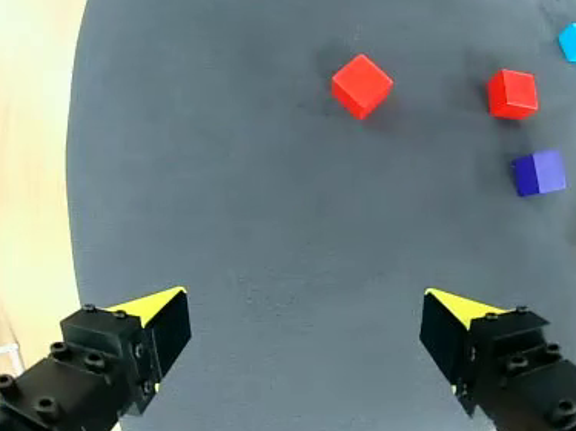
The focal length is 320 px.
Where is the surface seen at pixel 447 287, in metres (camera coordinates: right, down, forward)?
(0.116, 0.056, 0.214)

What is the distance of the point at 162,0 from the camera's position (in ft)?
0.819

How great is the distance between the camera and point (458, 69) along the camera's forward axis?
0.706 ft

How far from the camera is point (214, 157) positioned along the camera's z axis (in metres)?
0.237

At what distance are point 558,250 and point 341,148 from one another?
8.09 inches

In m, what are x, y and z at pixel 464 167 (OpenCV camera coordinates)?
(0.132, -0.033, 0.214)

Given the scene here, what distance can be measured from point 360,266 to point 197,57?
8.35 inches

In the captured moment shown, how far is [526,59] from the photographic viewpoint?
0.206 metres

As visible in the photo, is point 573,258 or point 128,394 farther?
point 573,258

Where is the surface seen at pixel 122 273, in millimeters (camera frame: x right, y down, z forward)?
(-140, 53, 246)

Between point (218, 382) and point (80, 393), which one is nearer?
point (80, 393)

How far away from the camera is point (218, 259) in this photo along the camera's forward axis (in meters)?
0.235

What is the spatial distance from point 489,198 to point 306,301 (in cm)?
15.7

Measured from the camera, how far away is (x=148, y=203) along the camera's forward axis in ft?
0.799

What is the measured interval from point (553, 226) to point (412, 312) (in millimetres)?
141

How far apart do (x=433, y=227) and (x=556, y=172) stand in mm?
107

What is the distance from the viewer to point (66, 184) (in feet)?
0.840

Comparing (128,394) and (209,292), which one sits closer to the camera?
(128,394)

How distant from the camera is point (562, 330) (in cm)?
19.5

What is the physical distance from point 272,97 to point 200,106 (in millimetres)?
59

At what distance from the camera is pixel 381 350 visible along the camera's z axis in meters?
0.219
